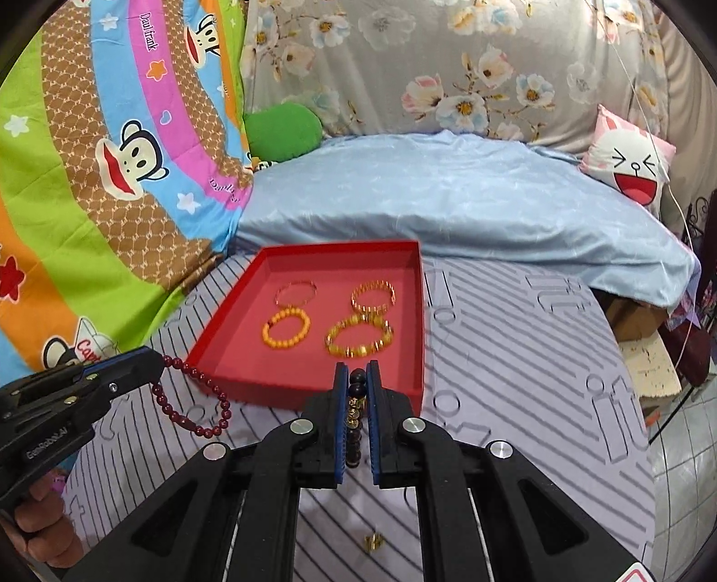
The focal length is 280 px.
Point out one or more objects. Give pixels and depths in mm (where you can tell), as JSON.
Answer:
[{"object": "small gold charm", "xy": [374, 541], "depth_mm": 150}, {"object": "red tray", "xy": [306, 390]}, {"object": "dark bead bracelet", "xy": [354, 418]}, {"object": "thin ring", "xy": [297, 291]}, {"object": "gold bangle", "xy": [372, 295]}]

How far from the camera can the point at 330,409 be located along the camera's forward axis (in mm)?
86

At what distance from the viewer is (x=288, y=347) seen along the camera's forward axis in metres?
0.32

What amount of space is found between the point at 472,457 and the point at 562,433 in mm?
213

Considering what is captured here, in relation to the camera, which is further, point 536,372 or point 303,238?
point 303,238

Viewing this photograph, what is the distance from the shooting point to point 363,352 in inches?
11.73

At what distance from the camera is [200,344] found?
0.28 m

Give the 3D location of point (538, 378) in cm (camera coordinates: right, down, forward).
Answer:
(18.7, 8.9, 24.0)

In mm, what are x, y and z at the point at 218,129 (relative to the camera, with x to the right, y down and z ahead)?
(-418, -489, 669)

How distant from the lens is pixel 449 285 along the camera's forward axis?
0.37m

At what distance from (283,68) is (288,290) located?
3.735 ft

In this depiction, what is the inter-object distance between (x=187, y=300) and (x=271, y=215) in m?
0.25

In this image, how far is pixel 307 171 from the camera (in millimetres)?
823

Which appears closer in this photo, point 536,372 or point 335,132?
point 536,372

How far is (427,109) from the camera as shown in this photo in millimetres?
988

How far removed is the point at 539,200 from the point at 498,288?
34.6 cm

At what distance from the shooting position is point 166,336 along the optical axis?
0.36 meters

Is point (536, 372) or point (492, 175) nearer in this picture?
point (536, 372)
